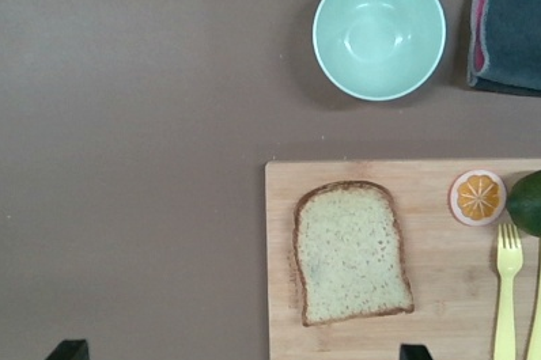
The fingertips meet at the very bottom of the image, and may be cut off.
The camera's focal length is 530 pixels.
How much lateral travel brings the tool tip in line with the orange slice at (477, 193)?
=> 8.3 inches to the right
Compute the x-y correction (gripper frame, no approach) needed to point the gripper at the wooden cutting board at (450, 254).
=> 7.4 inches to the right and 3.0 inches down
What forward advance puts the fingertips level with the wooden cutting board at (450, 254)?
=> Approximately 14.6 inches
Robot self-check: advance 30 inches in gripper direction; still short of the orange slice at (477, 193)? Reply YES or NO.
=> NO
